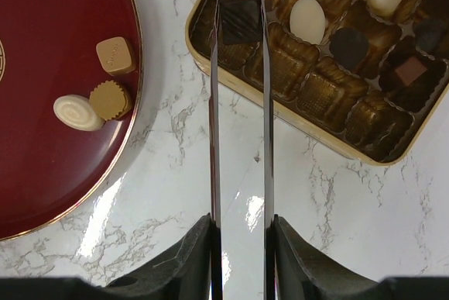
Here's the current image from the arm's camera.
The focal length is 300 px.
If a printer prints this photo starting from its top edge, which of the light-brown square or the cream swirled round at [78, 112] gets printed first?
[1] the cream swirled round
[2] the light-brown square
2

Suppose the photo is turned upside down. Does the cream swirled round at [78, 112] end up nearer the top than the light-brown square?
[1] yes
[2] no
1

